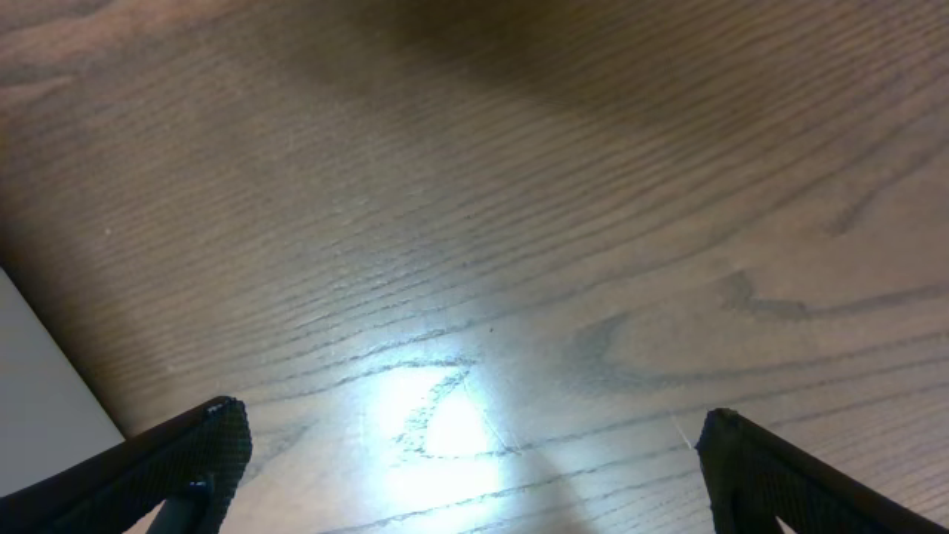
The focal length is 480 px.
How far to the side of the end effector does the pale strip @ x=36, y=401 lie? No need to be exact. Left 18 cm
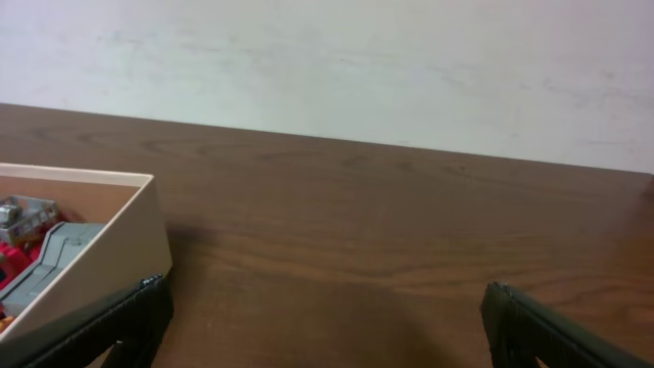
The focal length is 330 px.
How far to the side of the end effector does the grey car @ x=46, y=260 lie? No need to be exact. Left 19 cm
